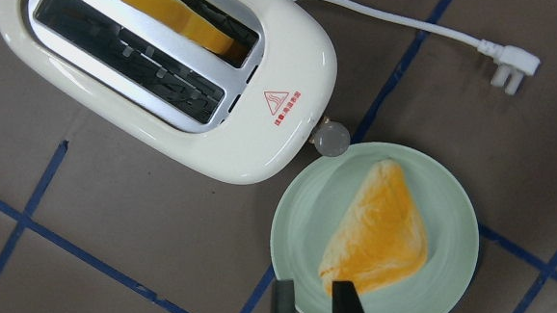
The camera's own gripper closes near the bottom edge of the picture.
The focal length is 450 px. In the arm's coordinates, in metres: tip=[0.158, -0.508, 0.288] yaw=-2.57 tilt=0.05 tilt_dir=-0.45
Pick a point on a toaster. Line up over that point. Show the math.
Toaster: at (231, 116)
Going straight down, the gripper lands at: (300, 193)
Offset right in the picture ≈ -0.046 m
Offset up in the picture ≈ 0.074 m
Picture right, in the arm's axes = (cos(yaw), sin(yaw)) = (cos(-2.57), sin(-2.57)) = (-0.841, -0.541)
Picture up, in the arm's axes = (-sin(yaw), cos(yaw)) = (0.541, -0.841)
Move = offset right × picture right + offset up × picture up = -0.046 × (-0.841, -0.541) + 0.074 × (0.541, -0.841) = (0.079, -0.037) m
Goal = tip + move = (0.158, -0.508) + (0.079, -0.037) = (0.237, -0.545) m
Distance to move = √(0.079² + (-0.037)²) = 0.087 m
Already lined up (within 0.02 m)? 0.087 ≥ 0.02, so no
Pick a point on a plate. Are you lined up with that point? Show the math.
Plate: at (314, 202)
Going straight down, the gripper lands at: (300, 193)
Offset right in the picture ≈ 0.014 m
Offset up in the picture ≈ -0.010 m
Picture right, in the arm's axes = (cos(yaw), sin(yaw)) = (cos(-2.57), sin(-2.57)) = (-0.841, -0.541)
Picture up, in the arm's axes = (-sin(yaw), cos(yaw)) = (0.541, -0.841)
Move = offset right × picture right + offset up × picture up = 0.014 × (-0.841, -0.541) + (-0.010) × (0.541, -0.841) = (-0.017, 0.001) m
Goal = tip + move = (0.158, -0.508) + (-0.017, 0.001) = (0.141, -0.507) m
Distance to move = √((-0.017)² + 0.001²) = 0.017 m
Lined up (within 0.02 m)? 0.017 < 0.02, so yes
